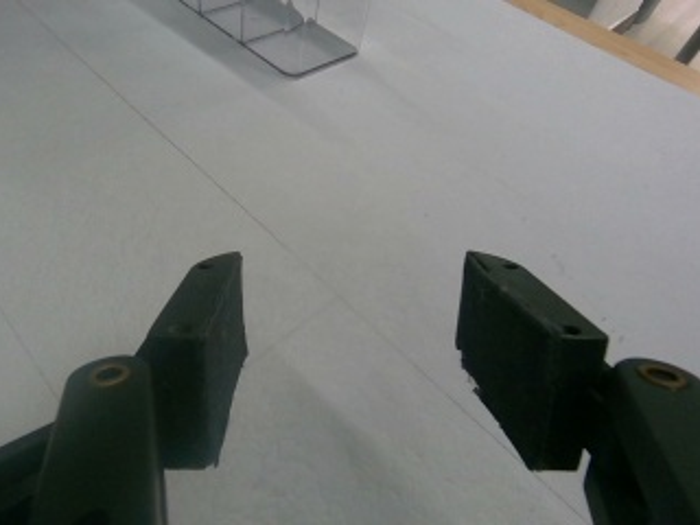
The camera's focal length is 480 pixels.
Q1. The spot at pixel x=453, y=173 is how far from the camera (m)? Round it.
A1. I'd estimate 0.23 metres.

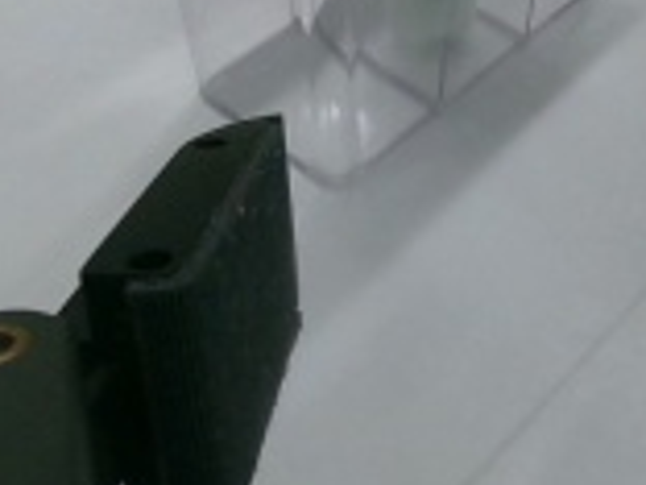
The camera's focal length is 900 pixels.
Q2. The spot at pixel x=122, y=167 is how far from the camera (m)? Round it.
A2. I'd estimate 0.26 metres.

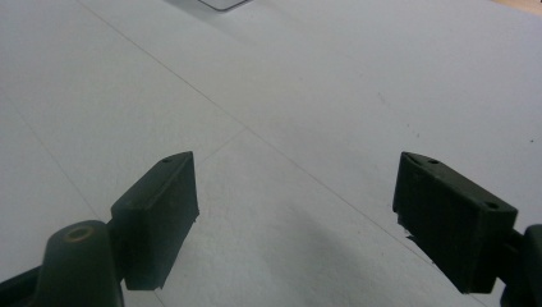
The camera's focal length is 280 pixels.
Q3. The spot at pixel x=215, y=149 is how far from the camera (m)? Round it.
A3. I'd estimate 0.16 metres.

